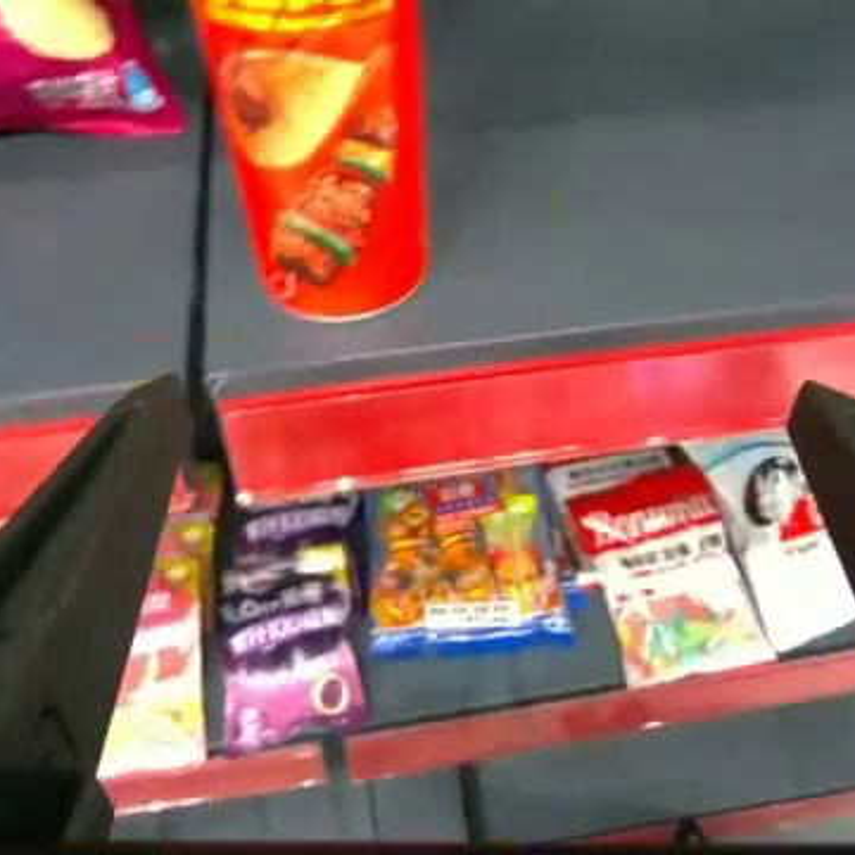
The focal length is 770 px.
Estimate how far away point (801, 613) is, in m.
0.634
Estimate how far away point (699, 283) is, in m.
0.281
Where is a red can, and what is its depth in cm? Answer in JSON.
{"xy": [312, 60], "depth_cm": 19.8}
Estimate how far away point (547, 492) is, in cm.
68.6
